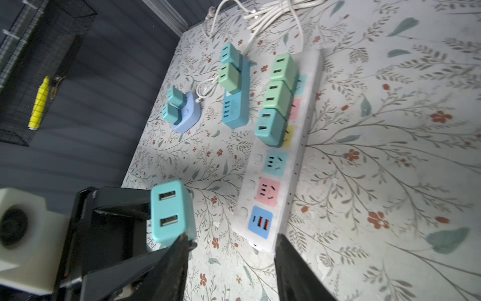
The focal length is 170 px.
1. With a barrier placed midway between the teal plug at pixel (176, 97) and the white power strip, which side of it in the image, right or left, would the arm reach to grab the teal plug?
Left.
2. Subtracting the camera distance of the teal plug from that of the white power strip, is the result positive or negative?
Negative.
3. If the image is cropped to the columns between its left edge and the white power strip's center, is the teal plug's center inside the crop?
Yes.
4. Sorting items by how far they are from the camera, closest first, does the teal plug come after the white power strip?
Yes.
